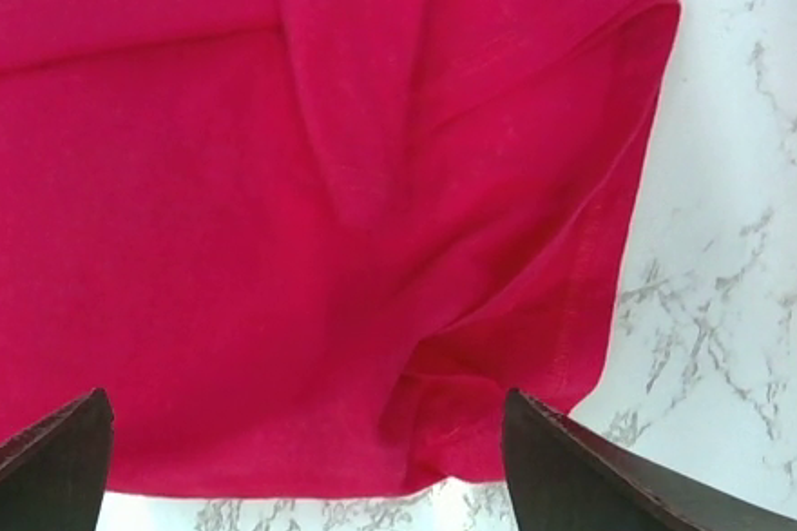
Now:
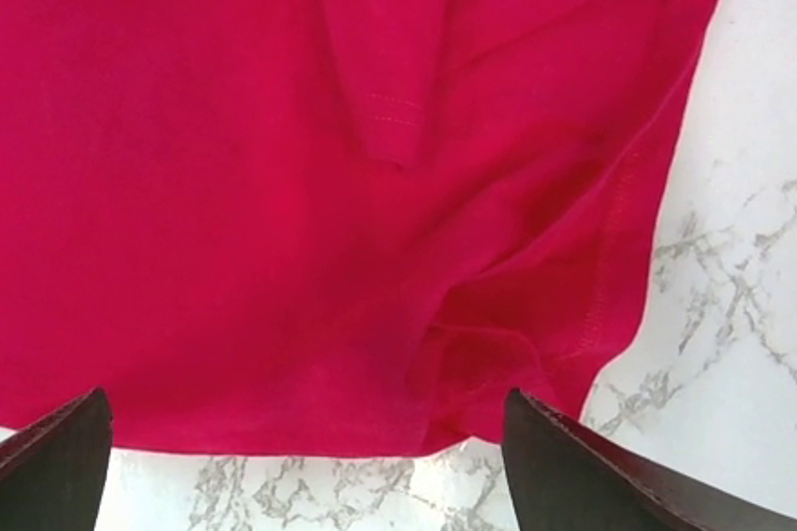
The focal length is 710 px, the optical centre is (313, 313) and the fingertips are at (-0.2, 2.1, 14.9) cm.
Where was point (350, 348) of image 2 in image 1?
[330, 399]
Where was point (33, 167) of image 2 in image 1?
[43, 238]
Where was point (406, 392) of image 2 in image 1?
[385, 437]
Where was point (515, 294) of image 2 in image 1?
[486, 342]
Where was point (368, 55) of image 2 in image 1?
[337, 129]
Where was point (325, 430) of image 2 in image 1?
[313, 473]
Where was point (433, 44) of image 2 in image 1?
[398, 116]
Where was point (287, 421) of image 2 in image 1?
[277, 465]
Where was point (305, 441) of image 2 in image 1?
[295, 483]
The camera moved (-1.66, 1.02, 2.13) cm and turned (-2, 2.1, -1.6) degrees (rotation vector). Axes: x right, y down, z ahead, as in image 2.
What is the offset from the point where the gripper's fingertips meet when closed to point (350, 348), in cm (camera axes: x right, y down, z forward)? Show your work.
Match in image 1: (330, 399)
Lens distortion: small
With the camera's turn undone = (330, 399) rotated by (2, -2.1, 1.6) degrees = (302, 374)
Parallax in x = 302 - 350 = -48 px
Pixels from centre = 302 - 313 = -11 px
Depth = (focal length · move right - pixels from centre · move ahead) / parallax = (710 · (-1.66) - (-11) · 2.13) / (-48) = (-1178.6 - (-23.43)) / (-48) = -1155.17 / (-48) = 24.1 cm
Right of the camera = (x - centre x) · depth / focal length = (350 - 313) · 24.1 / 710 = 1.3 cm
Down from the camera = (y - centre y) · depth / focal length = (348 - 313) · 24.1 / 710 = 1.2 cm
From the fingertips = (right, down, depth) - fingertips = (1.3, 1.2, 24.1) - (-0.2, 2.1, 14.9) = (1.5, -0.9, 9.2) cm
Would closing now pinch that exact spot? no
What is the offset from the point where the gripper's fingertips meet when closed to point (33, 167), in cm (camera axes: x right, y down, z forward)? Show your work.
Match in image 1: (43, 238)
Lens distortion: small
With the camera's turn undone = (43, 238) rotated by (2, -2.1, 1.6) degrees = (14, 203)
Parallax in y = 203 - 167 = 36 px
Pixels from centre = 203 - 313 = -110 px
Depth = (focal length · move down - pixels from centre · move ahead) / parallax = (710 · 1.02 - (-110) · 2.13) / 36 = (724.2 - (-234.3)) / 36 = 958.5 / 36 = 26.6 cm
Right of the camera = (x - centre x) · depth / focal length = (33 - 313) · 26.6 / 710 = -10.5 cm
Down from the camera = (y - centre y) · depth / focal length = (167 - 313) · 26.6 / 710 = -5.5 cm
From the fingertips = (right, down, depth) - fingertips = (-10.5, -5.5, 26.6) - (-0.2, 2.1, 14.9) = (-10.3, -7.6, 11.7) cm
Would closing now pinch that exact spot? no
